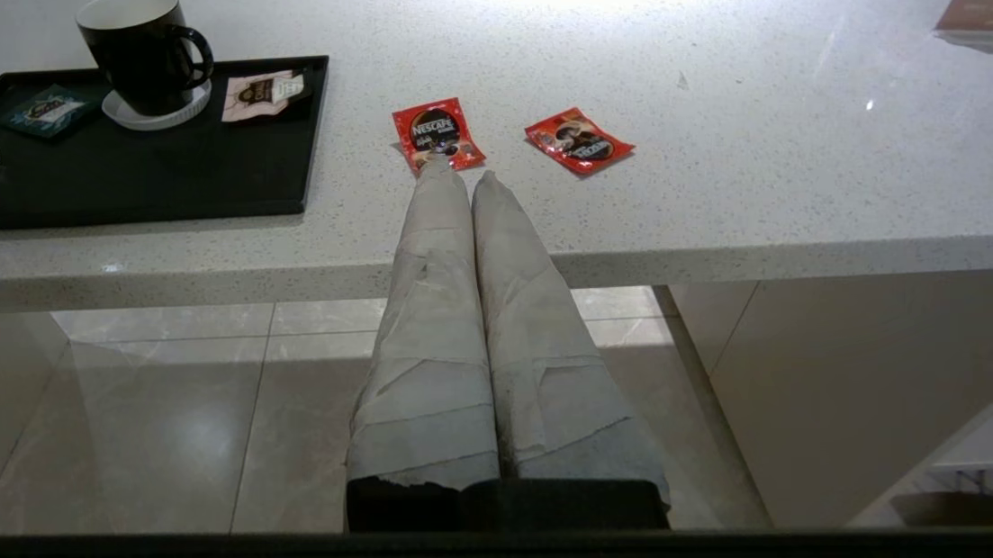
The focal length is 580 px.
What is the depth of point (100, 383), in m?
1.349
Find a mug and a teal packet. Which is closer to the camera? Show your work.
Mug: at (139, 37), depth ≈ 50.5 cm
Teal packet: at (58, 106), depth ≈ 58.0 cm
Depths: 50.5 < 58.0
Closer: mug
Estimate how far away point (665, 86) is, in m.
0.590
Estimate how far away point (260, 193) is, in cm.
48.3
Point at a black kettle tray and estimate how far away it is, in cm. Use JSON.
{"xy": [206, 169], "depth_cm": 50.8}
